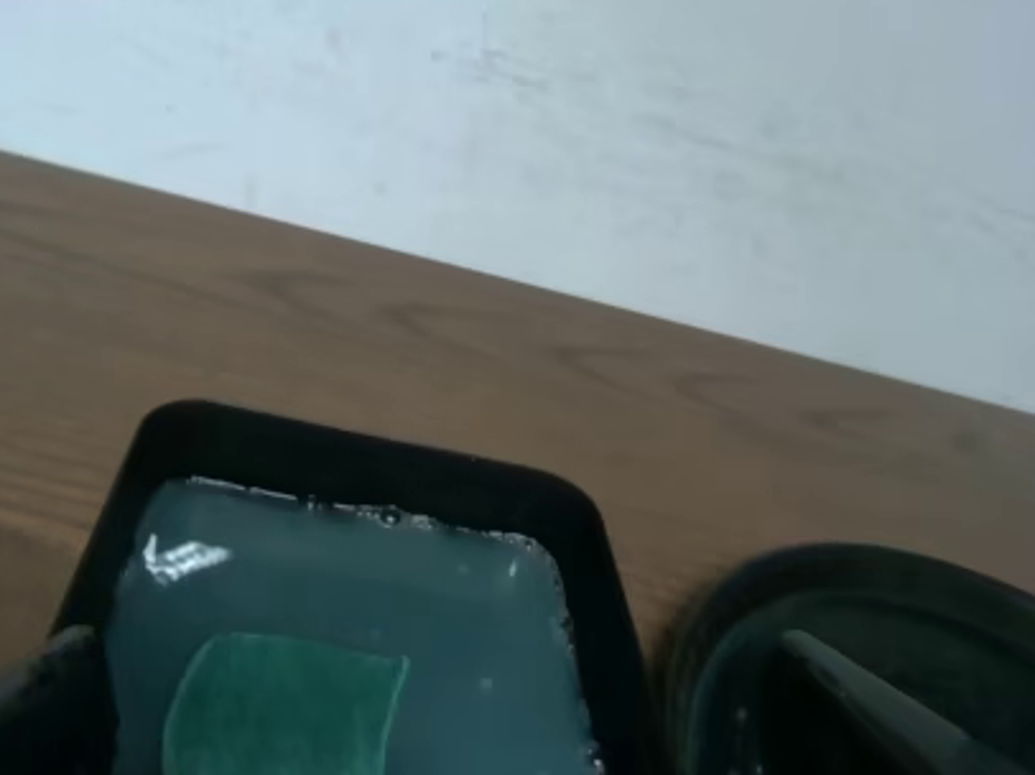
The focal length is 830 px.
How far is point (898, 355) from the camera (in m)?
0.687
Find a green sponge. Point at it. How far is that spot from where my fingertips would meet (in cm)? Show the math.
Where the fingertips would meet: pixel (429, 676), depth ≈ 9.5 cm
Green sponge: pixel (286, 702), depth ≈ 24.0 cm
Forward = object depth - fingertip depth = 24.0 - 9.5 = 14.5 cm
Right of the fingertips ≈ -4.3 cm
Down from the fingertips ≈ 5.9 cm
Straight-line distance = √(forward² + right² + down²) = √(14.5² + (-4.3)² + 5.9²) = 16.2 cm
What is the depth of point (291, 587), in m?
0.308
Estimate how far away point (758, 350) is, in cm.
65.9
